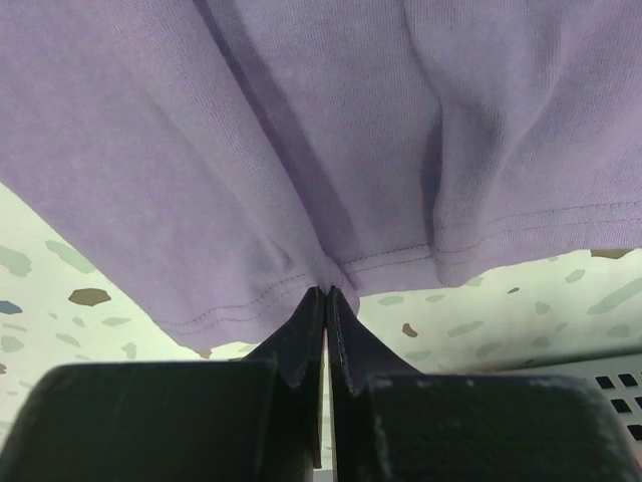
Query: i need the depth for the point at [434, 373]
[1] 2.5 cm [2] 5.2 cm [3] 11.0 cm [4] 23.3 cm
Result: 4
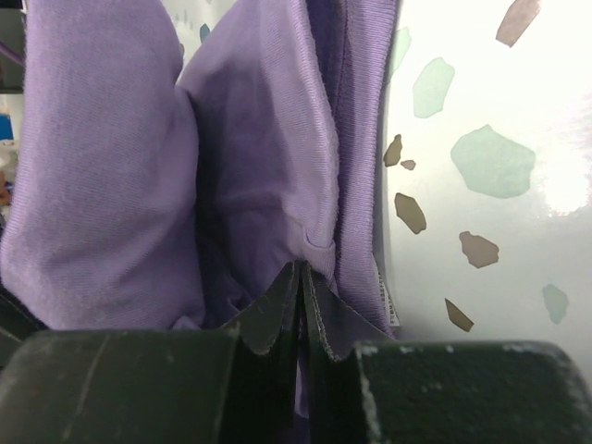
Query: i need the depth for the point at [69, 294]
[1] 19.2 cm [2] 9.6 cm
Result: 2
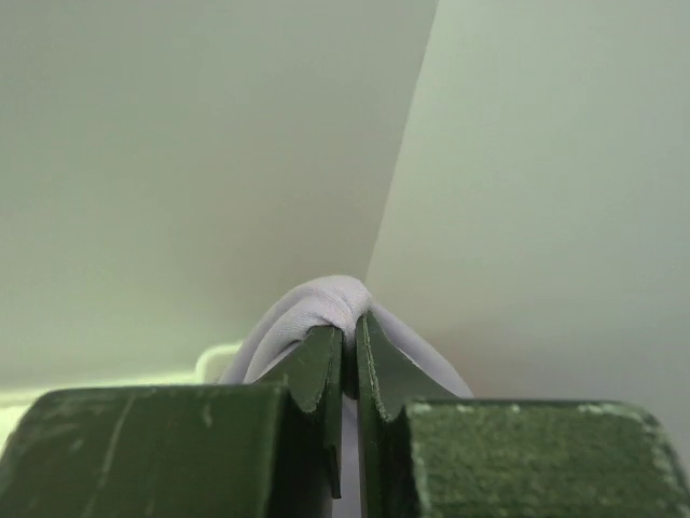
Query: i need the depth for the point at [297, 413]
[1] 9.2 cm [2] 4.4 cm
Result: 2
